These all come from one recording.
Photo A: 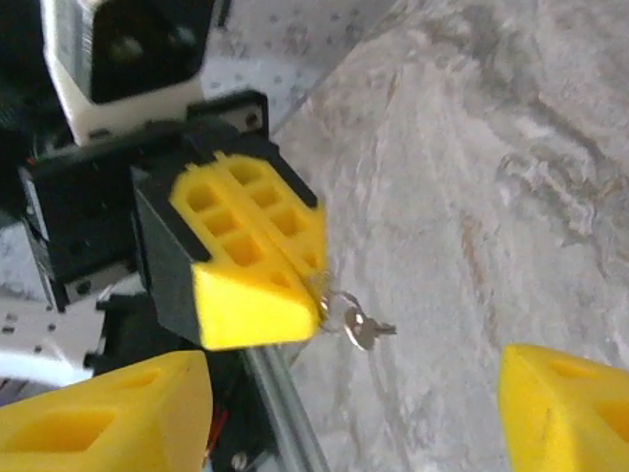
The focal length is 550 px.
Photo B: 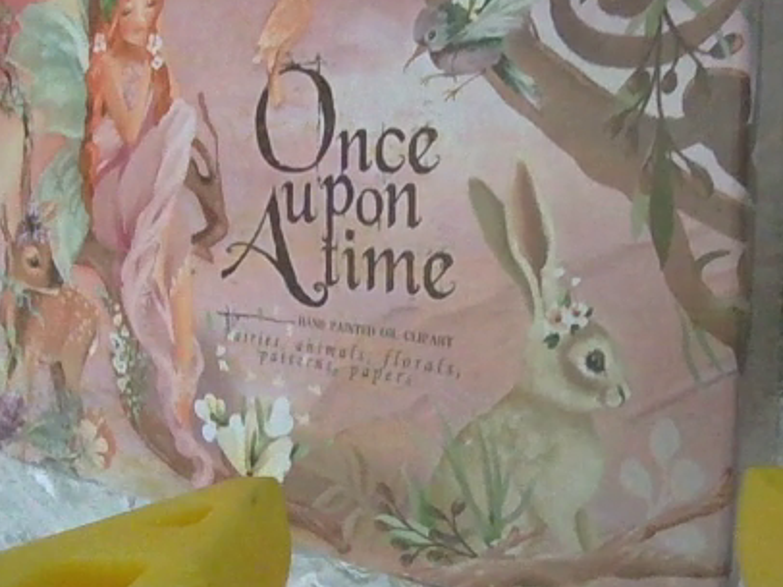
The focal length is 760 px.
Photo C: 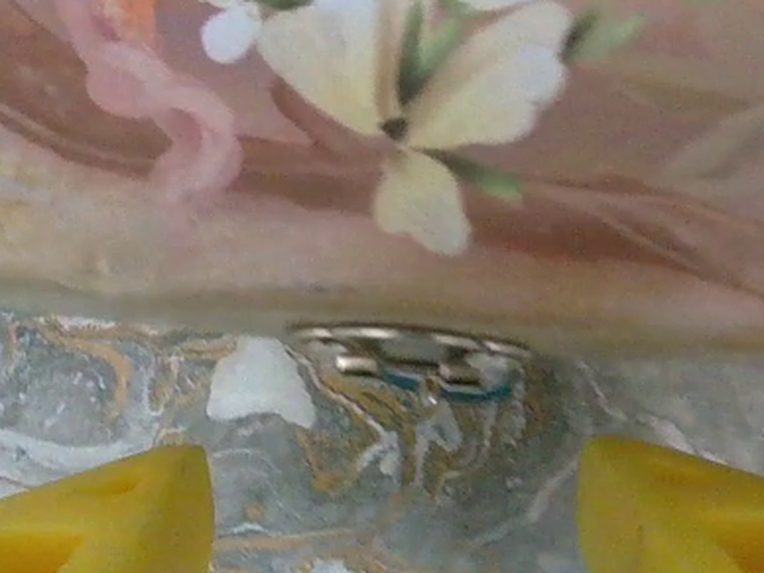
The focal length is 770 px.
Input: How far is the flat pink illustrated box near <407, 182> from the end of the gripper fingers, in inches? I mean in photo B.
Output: 3.7
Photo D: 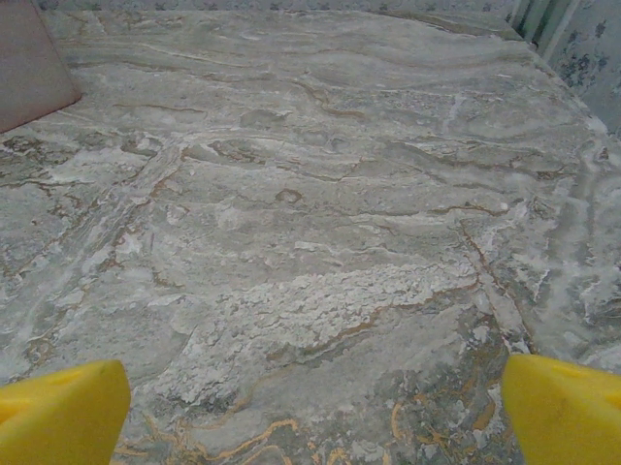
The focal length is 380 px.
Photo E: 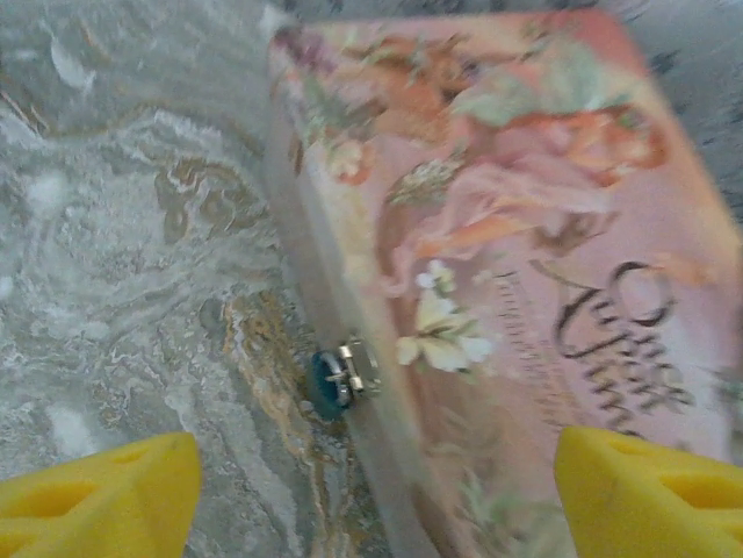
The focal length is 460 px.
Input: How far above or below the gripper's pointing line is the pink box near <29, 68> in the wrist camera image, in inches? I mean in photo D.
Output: up by 2.6
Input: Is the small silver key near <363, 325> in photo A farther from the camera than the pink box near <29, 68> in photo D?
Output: nope
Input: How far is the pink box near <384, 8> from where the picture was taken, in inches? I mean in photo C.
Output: 2.7
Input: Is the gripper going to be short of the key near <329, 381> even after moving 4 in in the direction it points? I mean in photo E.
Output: nope
